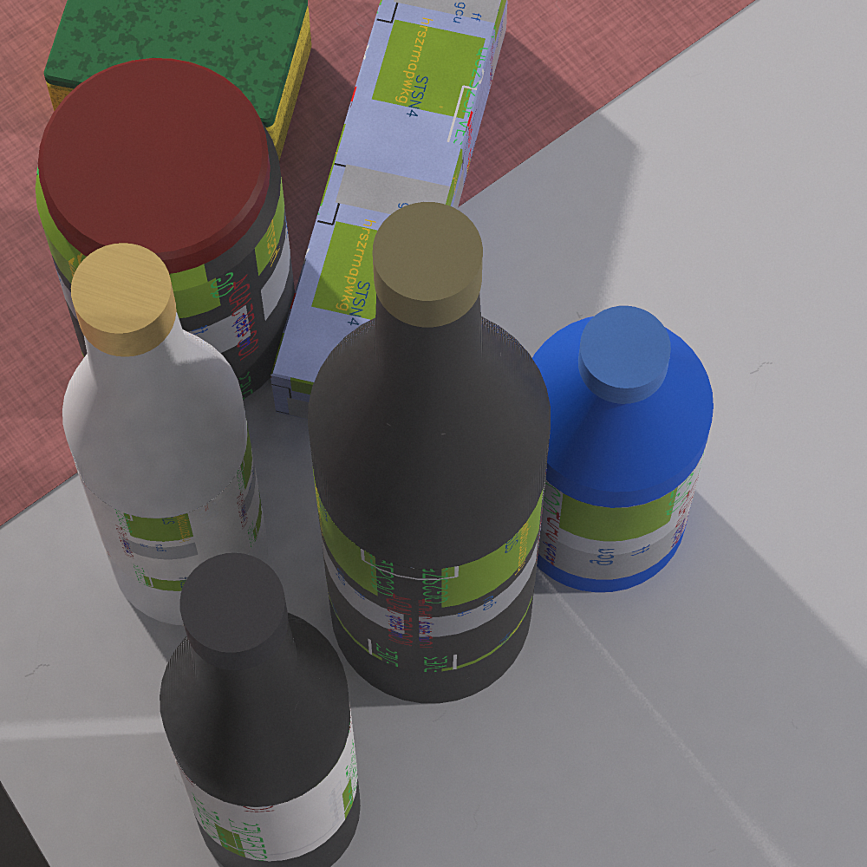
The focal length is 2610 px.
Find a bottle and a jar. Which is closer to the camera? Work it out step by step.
Bottle: at (259, 722), depth ≈ 79.2 cm
Jar: at (175, 199), depth ≈ 89.8 cm
Compare the depths: 79.2 < 89.8
Closer: bottle
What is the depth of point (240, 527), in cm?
92.2
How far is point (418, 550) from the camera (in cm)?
81.6
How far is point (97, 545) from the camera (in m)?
0.995
